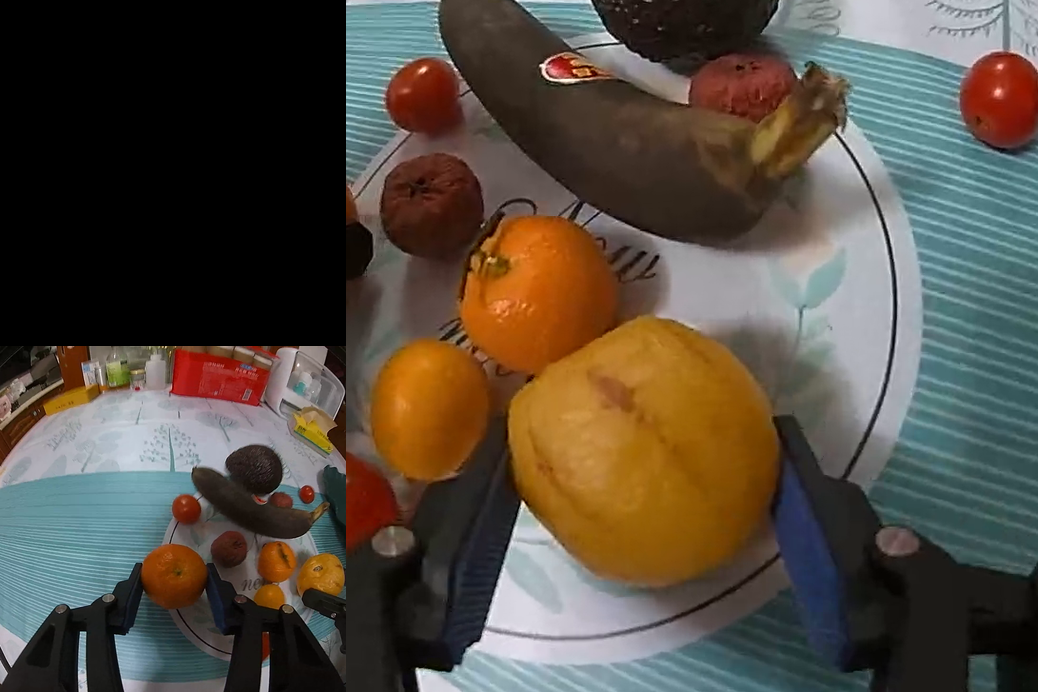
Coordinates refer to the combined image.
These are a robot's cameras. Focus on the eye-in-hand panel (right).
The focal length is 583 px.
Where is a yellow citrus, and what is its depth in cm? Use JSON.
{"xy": [646, 449], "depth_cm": 8.8}
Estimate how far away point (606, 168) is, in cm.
13.9
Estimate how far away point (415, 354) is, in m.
0.14
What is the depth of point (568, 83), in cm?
15.0
